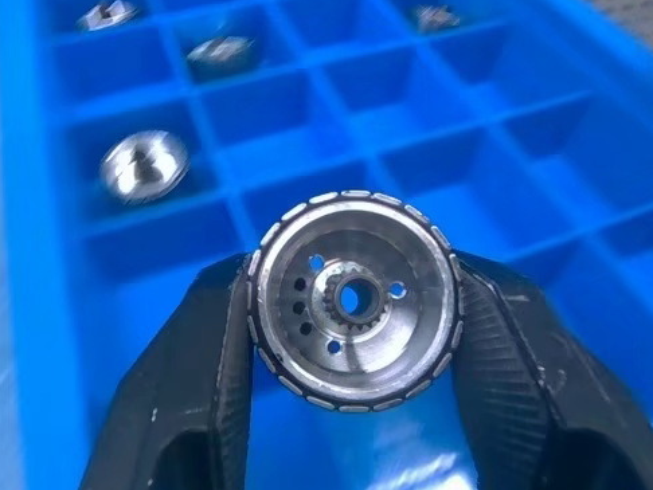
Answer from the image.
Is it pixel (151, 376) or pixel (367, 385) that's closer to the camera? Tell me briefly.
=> I'd say pixel (151, 376).
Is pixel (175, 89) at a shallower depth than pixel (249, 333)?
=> no
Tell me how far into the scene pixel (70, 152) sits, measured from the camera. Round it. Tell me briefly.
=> Close to 19 cm.
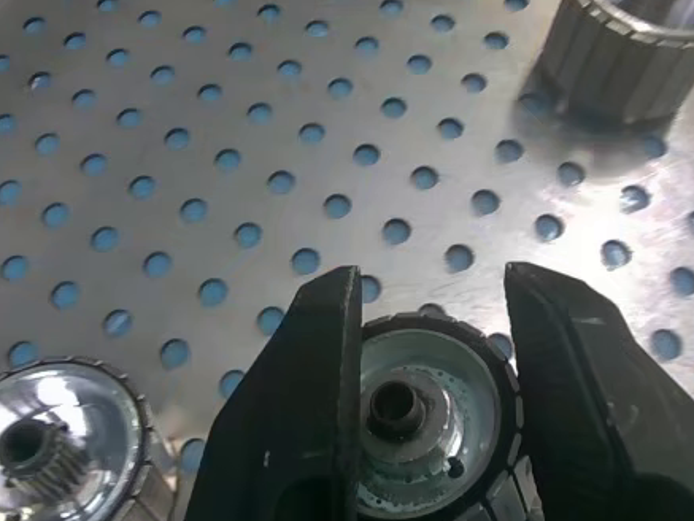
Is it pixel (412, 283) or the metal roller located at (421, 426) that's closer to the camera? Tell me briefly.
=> I'd say the metal roller located at (421, 426).
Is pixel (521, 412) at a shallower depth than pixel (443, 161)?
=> yes
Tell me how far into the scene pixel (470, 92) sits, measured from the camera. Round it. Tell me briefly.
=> Close to 15 cm.
